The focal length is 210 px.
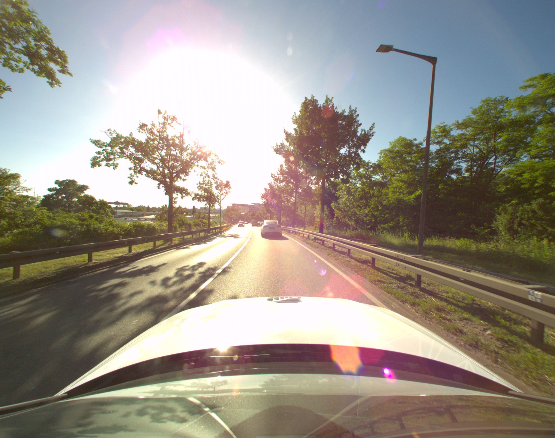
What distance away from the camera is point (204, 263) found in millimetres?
7489

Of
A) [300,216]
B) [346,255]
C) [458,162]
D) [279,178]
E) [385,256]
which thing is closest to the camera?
[385,256]

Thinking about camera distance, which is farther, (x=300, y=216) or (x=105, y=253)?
(x=300, y=216)

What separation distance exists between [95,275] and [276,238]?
1274 cm

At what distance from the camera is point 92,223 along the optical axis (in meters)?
12.0

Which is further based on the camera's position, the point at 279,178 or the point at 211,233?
the point at 279,178

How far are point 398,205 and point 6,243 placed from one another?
941 inches

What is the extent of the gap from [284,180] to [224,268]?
68.6ft

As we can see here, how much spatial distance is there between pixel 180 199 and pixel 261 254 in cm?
737

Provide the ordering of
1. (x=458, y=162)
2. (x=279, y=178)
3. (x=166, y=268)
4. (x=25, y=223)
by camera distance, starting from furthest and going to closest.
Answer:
1. (x=279, y=178)
2. (x=458, y=162)
3. (x=25, y=223)
4. (x=166, y=268)

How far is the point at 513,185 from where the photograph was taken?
14.7 m

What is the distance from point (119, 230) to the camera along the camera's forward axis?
13.6 meters

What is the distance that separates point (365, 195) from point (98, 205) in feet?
112

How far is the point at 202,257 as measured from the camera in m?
8.71

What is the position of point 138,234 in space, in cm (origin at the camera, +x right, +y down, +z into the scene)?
(-1062, 124, 1541)

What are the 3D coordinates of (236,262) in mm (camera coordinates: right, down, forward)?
(-1658, 1607, 7643)

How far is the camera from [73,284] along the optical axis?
5.20 metres

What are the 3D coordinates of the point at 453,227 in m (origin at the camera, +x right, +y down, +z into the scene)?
(12.91, 0.70, 15.61)

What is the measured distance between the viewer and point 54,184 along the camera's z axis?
680 inches

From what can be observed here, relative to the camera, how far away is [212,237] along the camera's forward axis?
1954 centimetres

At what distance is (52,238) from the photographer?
9580mm

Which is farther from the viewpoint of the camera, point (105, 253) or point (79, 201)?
point (79, 201)

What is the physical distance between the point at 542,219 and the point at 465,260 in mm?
8556
